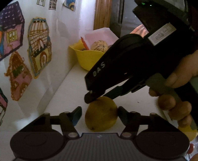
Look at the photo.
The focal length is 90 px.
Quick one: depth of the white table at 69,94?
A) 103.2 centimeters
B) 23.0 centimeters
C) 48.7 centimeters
B

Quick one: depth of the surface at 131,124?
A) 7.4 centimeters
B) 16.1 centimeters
A

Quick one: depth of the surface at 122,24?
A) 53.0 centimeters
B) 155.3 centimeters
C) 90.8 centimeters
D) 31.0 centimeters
A

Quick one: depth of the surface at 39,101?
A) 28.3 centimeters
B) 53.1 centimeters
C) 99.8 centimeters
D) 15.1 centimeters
D

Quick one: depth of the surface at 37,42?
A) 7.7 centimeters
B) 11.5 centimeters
B

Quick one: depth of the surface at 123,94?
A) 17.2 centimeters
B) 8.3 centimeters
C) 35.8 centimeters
A

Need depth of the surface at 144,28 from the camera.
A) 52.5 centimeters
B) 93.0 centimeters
A

